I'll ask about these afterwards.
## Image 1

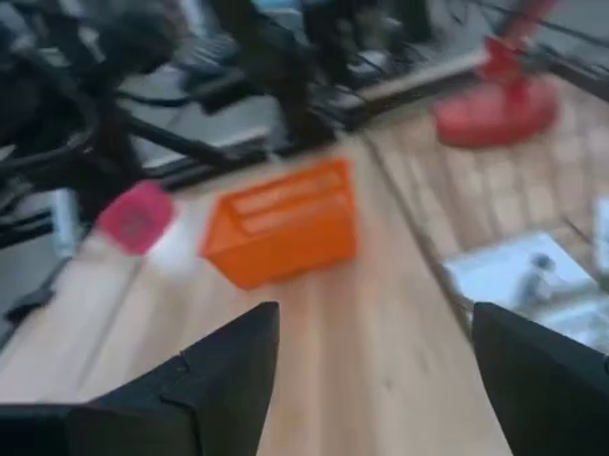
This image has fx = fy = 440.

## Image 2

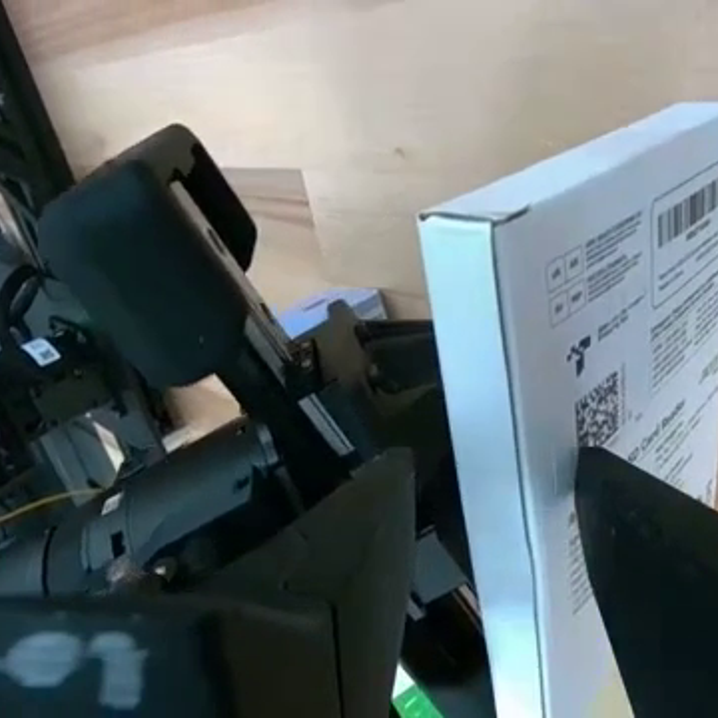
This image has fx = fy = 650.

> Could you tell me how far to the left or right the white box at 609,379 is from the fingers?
The left/right displacement of the white box at 609,379 relative to the tool tip is 18 mm right.
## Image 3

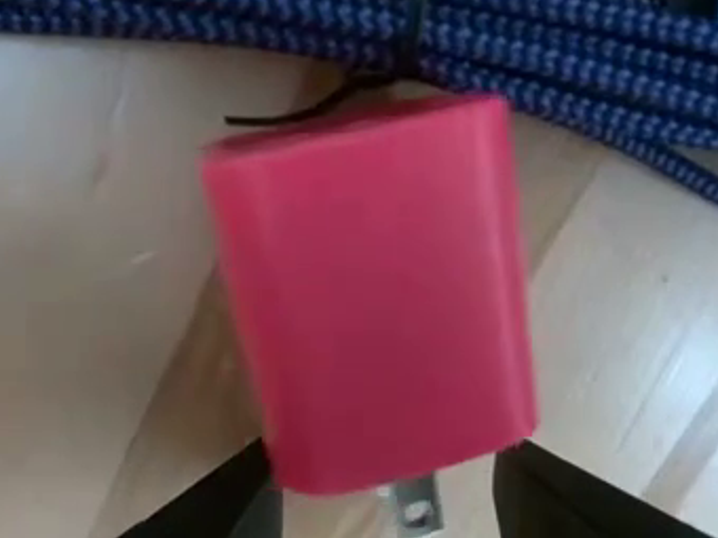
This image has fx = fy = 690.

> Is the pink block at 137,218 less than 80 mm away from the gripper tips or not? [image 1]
no
